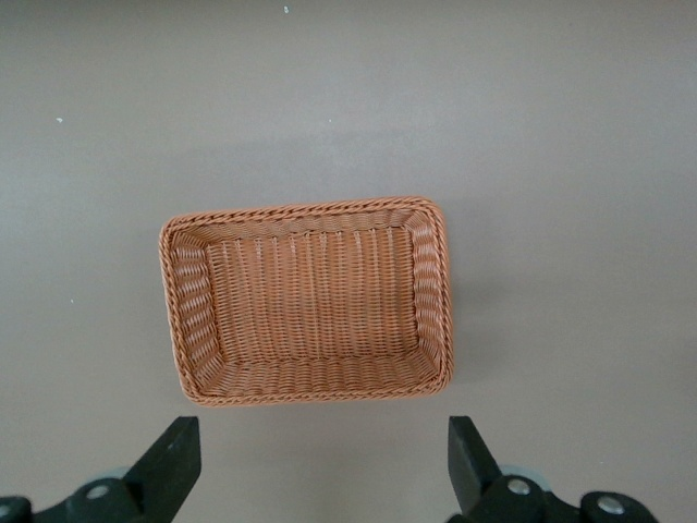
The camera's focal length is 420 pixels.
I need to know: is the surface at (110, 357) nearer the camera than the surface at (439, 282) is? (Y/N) N
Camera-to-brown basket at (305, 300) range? Estimated at 22.3 inches.
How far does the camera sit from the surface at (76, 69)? 21.4 inches or so.
